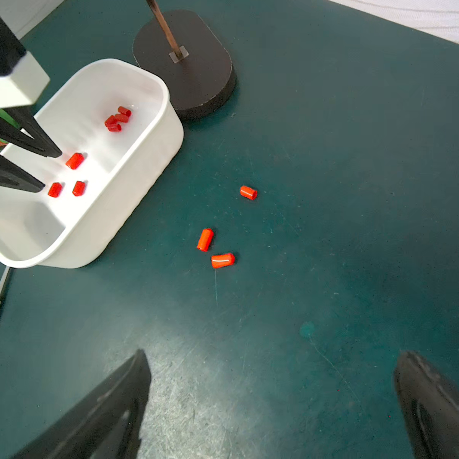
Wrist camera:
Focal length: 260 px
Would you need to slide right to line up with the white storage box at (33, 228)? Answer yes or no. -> No
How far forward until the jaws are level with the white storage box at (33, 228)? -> 23.4 cm
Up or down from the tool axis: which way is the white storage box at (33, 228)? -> Down
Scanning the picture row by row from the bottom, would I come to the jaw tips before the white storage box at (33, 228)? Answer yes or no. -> Yes
